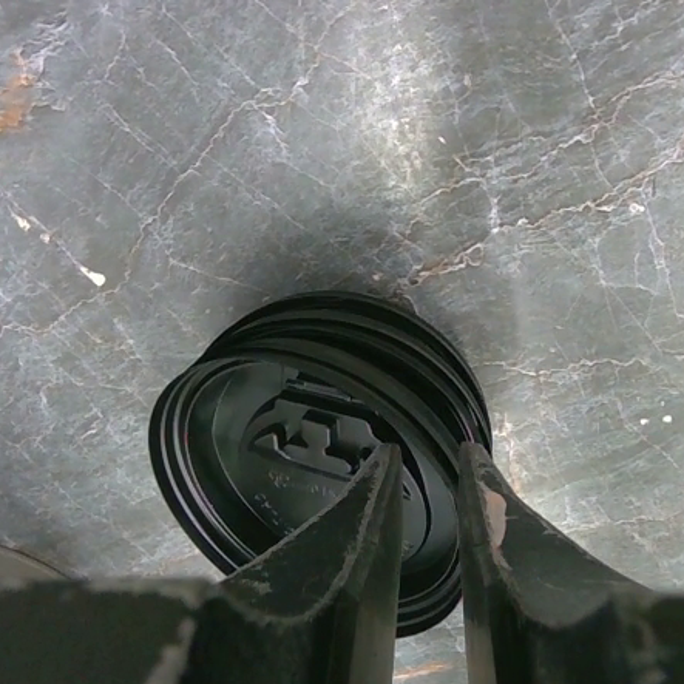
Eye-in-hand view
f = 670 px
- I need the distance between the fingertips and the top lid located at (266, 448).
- approximately 5.4 centimeters
